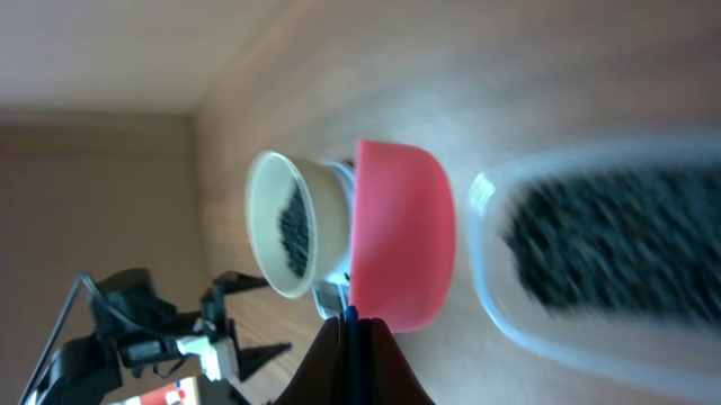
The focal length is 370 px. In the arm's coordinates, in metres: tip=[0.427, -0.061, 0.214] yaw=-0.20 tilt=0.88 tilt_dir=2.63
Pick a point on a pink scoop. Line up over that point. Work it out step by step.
Pink scoop: at (397, 219)
Going straight down, the gripper lands at: (600, 222)
Error right in the picture: about -0.017 m
Error up in the picture: about 0.023 m
Picture right, in the arm's axes = (cos(yaw), sin(yaw)) = (cos(-0.20), sin(-0.20)) = (0.980, -0.199)
Picture up, in the arm's axes = (-sin(yaw), cos(yaw)) = (0.199, 0.980)
Move = error right * picture right + error up * picture up = -0.017 * (0.980, -0.199) + 0.023 * (0.199, 0.980) = (-0.012, 0.026) m
New position = tip + move = (0.427, -0.061) + (-0.012, 0.026) = (0.415, -0.035) m
Distance to move = sqrt((-0.012)^2 + 0.026^2) = 0.029 m
Lined up already (within 0.02 m)? 0.029 >= 0.02, so no
